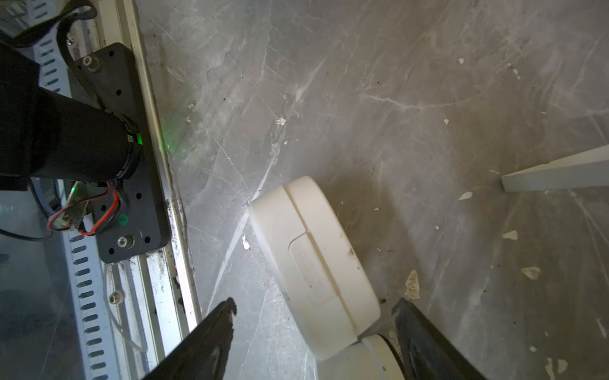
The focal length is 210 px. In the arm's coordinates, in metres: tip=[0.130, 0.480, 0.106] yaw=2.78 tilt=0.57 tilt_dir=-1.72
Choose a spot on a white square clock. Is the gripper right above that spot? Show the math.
White square clock: pixel (313, 257)
Where the gripper would land: (316, 297)
Error right in the image ~ -0.002 m
Error up in the image ~ 0.020 m
Image right, in the arm's axes = (cos(yaw), sin(yaw)) = (cos(2.78), sin(2.78)) = (-0.935, 0.354)
Image up, in the arm's axes = (-sin(yaw), cos(yaw)) = (-0.354, -0.935)
Move = error right * image right + error up * image up = -0.002 * (-0.935, 0.354) + 0.020 * (-0.354, -0.935) = (-0.005, -0.019) m
Goal = tip + move = (0.130, 0.480) + (-0.005, -0.019) = (0.125, 0.461) m
Distance to move = sqrt((-0.005)**2 + (-0.019)**2) = 0.01965 m
Lined up (within 0.02 m)? 0.01965 < 0.02, so yes
